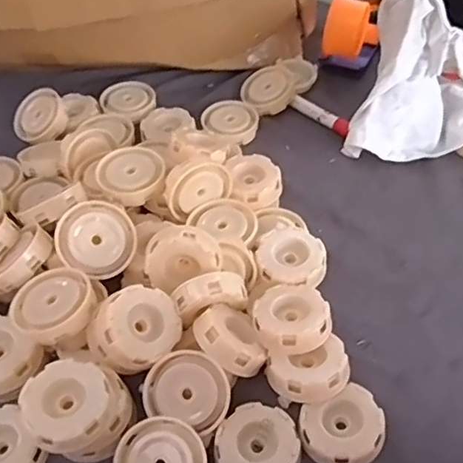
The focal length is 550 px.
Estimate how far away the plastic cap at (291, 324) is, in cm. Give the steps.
Edges: (251, 317), (331, 317)
Actual size ~ 6.9 cm
Size in the image = 331 - 251 = 80 px
Depth = focal length * actual size / size in the image = 550 * 6.9 / 80 = 47.4 cm
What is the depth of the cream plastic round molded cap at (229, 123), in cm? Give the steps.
Edges: (204, 110), (257, 132)
Actual size ~ 6.9 cm
Size in the image = sqrt((257 - 204)**2 + (132 - 110)**2) = 57 px
Depth = focal length * actual size / size in the image = 550 * 6.9 / 57 = 66.6 cm
